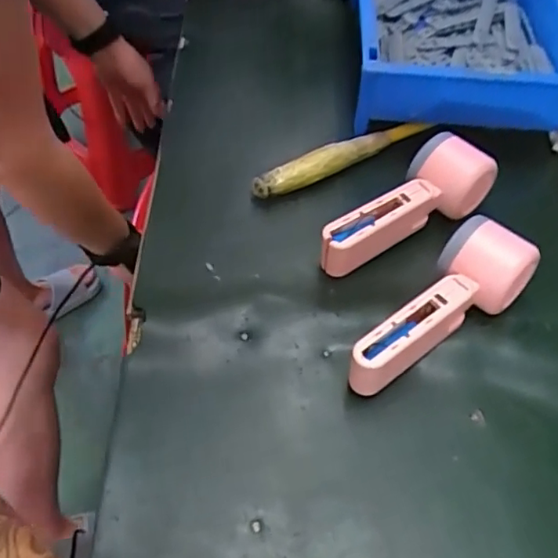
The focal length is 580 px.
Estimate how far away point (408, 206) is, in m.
0.444
